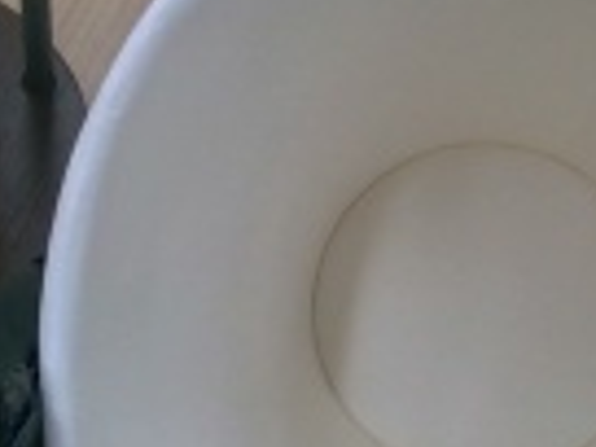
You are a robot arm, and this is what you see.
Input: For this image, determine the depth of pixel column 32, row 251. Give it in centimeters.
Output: 22.0 cm
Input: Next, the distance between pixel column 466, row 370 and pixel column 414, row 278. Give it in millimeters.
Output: 14 mm
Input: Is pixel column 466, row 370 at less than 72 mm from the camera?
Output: No
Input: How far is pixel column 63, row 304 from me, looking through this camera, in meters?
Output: 0.073 m
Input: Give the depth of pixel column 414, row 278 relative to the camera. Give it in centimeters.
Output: 12.3 cm
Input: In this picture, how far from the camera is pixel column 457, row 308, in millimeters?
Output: 121 mm
